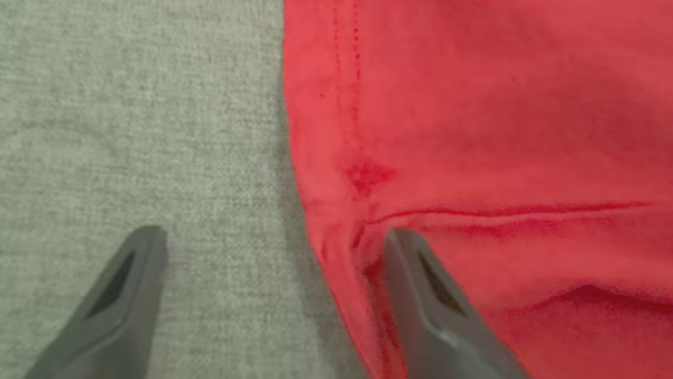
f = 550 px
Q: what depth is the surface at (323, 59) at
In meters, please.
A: 0.125
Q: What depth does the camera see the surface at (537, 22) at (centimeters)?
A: 12.5
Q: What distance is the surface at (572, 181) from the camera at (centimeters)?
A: 11.8
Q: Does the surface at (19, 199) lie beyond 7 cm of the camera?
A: Yes
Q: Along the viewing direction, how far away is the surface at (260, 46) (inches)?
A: 5.1
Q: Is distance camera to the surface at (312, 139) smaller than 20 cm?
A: Yes
